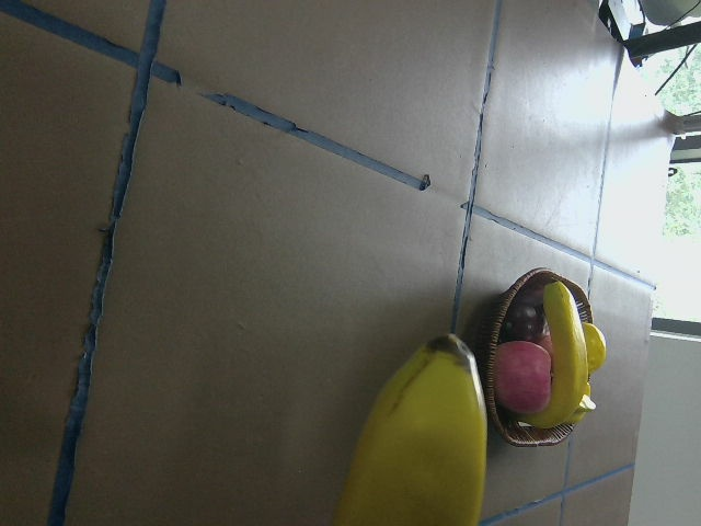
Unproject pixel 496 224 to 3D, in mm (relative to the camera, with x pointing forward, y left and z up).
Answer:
(637, -182, 52)

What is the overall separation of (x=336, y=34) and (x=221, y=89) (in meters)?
0.132

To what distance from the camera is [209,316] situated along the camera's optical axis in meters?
0.364

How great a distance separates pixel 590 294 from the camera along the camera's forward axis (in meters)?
0.863

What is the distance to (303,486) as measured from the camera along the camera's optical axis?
1.417 feet

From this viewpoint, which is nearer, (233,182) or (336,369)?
(233,182)

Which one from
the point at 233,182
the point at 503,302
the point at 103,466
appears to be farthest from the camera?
the point at 503,302

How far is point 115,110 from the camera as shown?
31.4 centimetres

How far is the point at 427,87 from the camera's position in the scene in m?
0.531

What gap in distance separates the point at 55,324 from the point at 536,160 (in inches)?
24.43

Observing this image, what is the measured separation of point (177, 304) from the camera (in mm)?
347

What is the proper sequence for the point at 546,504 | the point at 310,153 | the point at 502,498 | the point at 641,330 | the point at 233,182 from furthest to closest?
the point at 641,330 → the point at 546,504 → the point at 502,498 → the point at 310,153 → the point at 233,182

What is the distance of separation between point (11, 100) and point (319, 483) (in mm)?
362

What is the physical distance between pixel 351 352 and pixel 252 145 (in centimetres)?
20.3

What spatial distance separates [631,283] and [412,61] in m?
0.742

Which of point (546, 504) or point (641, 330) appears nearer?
point (546, 504)

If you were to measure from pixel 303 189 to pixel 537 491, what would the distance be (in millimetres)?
599

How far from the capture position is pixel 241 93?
37.5 cm

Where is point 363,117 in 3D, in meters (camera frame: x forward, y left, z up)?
(0.465, -0.011, 0.135)

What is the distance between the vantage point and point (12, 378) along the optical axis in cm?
28.0

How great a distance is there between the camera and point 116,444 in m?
0.322

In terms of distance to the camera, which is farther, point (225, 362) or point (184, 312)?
point (225, 362)

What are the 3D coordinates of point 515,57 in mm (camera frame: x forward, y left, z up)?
(654, -211, 267)
